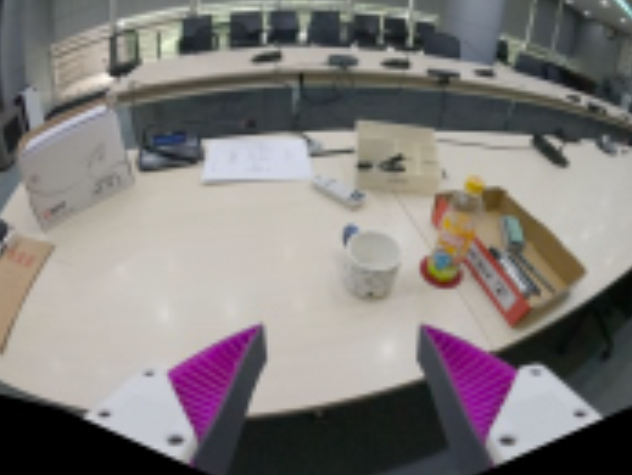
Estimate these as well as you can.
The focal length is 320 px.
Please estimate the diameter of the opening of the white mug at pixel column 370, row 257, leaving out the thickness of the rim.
84 mm

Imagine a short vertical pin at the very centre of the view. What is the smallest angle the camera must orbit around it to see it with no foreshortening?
43°

